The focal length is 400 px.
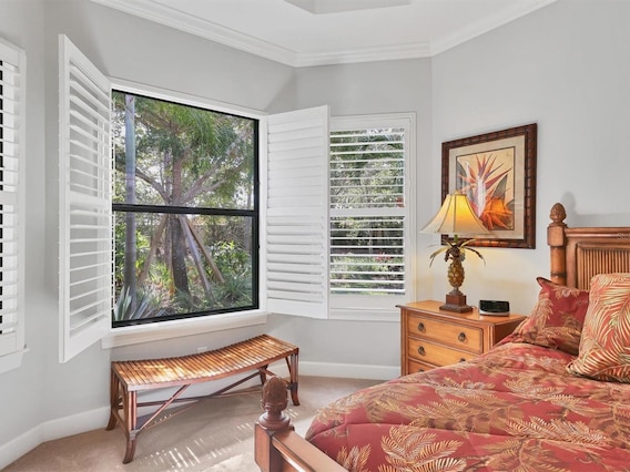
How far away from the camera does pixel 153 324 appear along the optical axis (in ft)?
9.36

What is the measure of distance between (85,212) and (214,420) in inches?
63.0

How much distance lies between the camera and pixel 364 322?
350 centimetres

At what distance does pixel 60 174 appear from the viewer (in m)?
2.03

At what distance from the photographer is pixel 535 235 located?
275 cm

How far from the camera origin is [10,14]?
2.14 meters

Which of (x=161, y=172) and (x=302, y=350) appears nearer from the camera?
(x=161, y=172)

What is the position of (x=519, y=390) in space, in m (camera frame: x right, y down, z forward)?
(0.71, 0.54, 1.42)

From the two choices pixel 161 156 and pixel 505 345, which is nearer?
pixel 505 345

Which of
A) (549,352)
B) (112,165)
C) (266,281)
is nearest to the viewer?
(549,352)

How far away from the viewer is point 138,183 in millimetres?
2872

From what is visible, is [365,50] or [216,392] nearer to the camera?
[216,392]

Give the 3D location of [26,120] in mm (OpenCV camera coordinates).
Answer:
(-1646, -660, 2233)

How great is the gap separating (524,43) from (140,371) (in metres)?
3.34

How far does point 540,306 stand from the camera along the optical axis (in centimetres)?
209

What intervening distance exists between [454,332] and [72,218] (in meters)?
2.53

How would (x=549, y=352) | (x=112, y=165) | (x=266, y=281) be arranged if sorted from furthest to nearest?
(x=266, y=281) > (x=112, y=165) > (x=549, y=352)

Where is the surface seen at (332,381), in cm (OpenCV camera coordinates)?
(14, 123, 340)

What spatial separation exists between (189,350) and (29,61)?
212 centimetres

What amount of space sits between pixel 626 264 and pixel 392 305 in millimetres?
1667

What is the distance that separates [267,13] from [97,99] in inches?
53.0

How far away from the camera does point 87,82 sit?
2.30 metres

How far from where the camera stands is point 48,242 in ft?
7.80
